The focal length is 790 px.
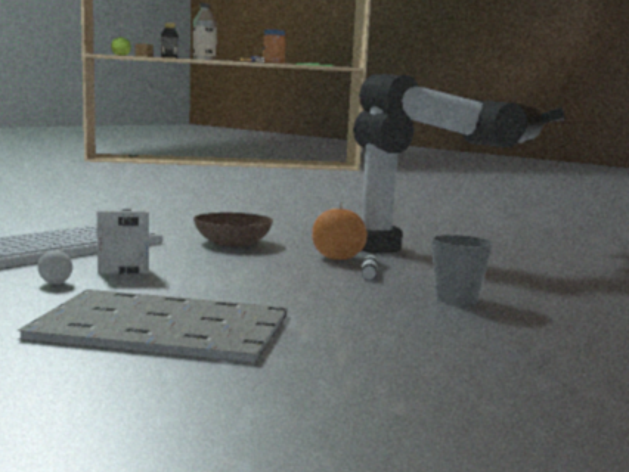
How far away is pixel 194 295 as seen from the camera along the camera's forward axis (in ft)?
3.185

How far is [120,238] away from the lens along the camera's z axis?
41.29 inches

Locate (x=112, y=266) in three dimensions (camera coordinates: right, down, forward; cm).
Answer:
(-27.1, 4.1, 105.4)

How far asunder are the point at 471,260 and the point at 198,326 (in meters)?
0.357

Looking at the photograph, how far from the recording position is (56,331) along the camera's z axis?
0.778 meters

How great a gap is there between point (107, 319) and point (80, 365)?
0.110m

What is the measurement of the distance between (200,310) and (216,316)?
28 millimetres

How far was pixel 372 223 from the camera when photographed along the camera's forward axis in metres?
1.284

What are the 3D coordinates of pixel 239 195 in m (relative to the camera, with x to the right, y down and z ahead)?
(-0.173, -0.094, 1.837)

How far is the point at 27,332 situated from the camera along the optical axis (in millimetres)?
776

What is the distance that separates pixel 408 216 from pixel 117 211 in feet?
2.531

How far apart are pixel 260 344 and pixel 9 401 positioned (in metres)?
0.242

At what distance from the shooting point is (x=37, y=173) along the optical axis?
204.9 cm

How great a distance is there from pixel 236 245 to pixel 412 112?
347 mm

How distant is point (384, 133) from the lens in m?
1.236

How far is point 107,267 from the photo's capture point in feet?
3.454

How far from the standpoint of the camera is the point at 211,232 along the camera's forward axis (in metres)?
1.238

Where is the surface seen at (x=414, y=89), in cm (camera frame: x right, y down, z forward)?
(15.6, -22.9, 124.5)
